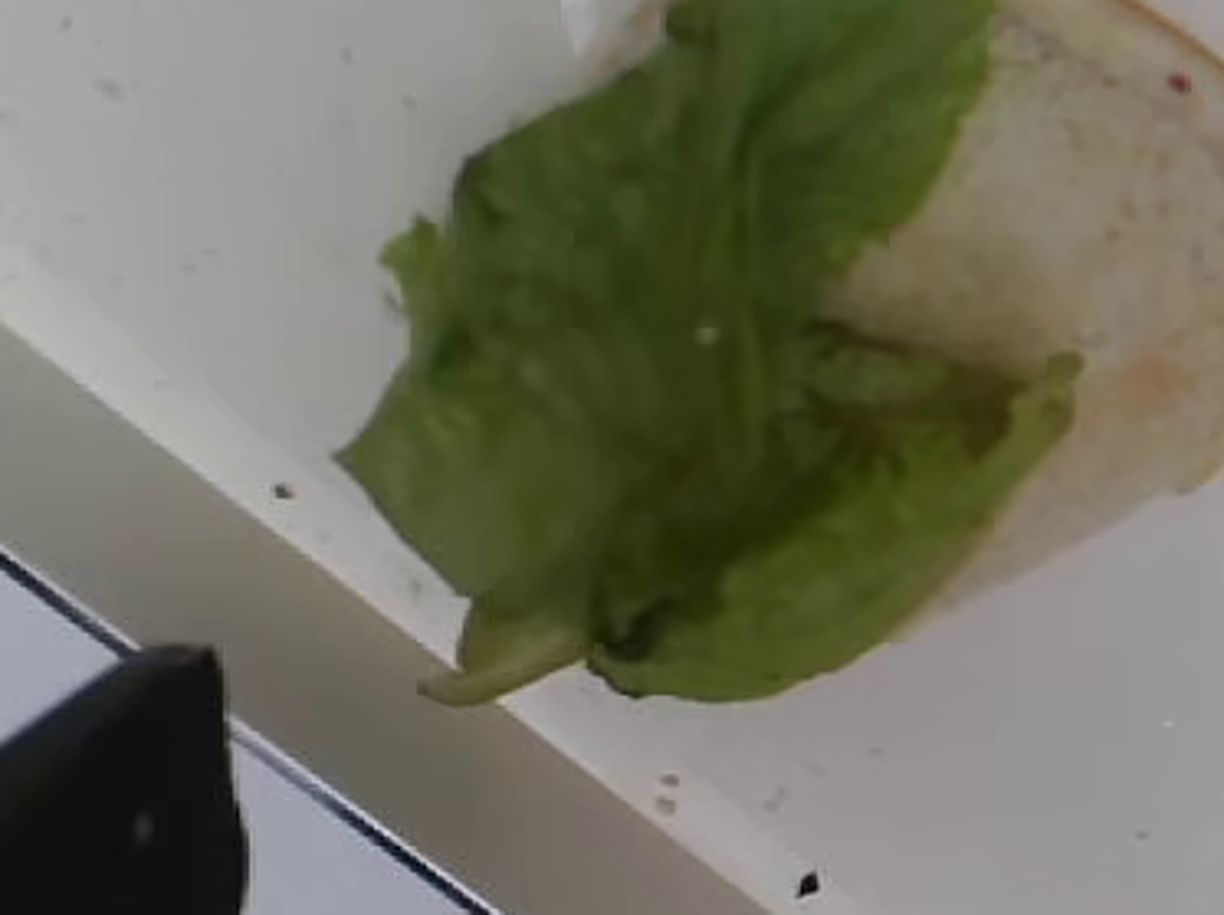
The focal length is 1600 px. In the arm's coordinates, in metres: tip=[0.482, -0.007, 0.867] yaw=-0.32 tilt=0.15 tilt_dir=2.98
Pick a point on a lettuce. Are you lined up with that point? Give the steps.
Lettuce: at (690, 385)
Spot straight below the gripper: (870, 423)
Gap right in the picture ≈ -0.020 m
Gap up in the picture ≈ 0.005 m
Picture right, in the arm's axes = (cos(yaw), sin(yaw)) = (cos(-0.32), sin(-0.32)) = (0.949, -0.315)
Picture up, in the arm's axes = (-sin(yaw), cos(yaw)) = (0.315, 0.949)
Move = gap right * picture right + gap up * picture up = -0.020 * (0.949, -0.315) + 0.005 * (0.315, 0.949) = (-0.017, 0.011) m
New position = tip + move = (0.482, -0.007) + (-0.017, 0.011) = (0.465, 0.004) m
Length of the move = sqrt((-0.017)^2 + 0.011^2) = 0.02025 m
Lined up (within 0.02 m)? 0.02025 >= 0.02, so no
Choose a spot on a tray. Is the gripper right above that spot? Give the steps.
Tray: at (129, 529)
Spot straight below the gripper: (870, 423)
Gap right in the picture ≈ -0.098 m
Gap up in the picture ≈ -0.031 m
Picture right, in the arm's axes = (cos(yaw), sin(yaw)) = (cos(-0.32), sin(-0.32)) = (0.949, -0.315)
Picture up, in the arm's axes = (-sin(yaw), cos(yaw)) = (0.315, 0.949)
Move = gap right * picture right + gap up * picture up = -0.098 * (0.949, -0.315) + (-0.031) * (0.315, 0.949) = (-0.103, 0.001) m
New position = tip + move = (0.482, -0.007) + (-0.103, 0.001) = (0.379, -0.006) m
Length of the move = sqrt((-0.103)^2 + 0.001^2) = 0.103 m
Lined up (within 0.02 m)? 0.103 >= 0.02, so no
